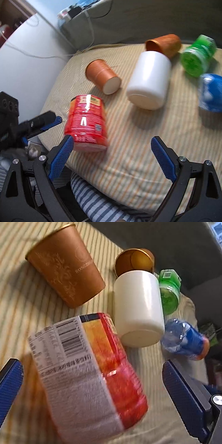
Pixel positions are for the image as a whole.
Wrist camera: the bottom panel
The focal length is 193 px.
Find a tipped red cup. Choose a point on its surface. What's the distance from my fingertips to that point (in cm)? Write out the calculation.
Where the fingertips would meet: at (92, 358), depth ~ 13.1 cm
Tipped red cup: at (68, 267), depth ~ 19.9 cm
Ahead = object depth - fingertip depth = 19.9 - 13.1 = 6.8 cm
Right of the fingertips ~ -2.5 cm
Down from the fingertips ~ -7.7 cm
Total distance = sqrt(ahead**2 + right**2 + down**2) = sqrt(6.8**2 + (-2.5)**2 + (-7.7)**2) = 10.6 cm
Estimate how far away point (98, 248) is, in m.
0.35
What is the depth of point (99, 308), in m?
0.28
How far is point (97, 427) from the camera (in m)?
0.11
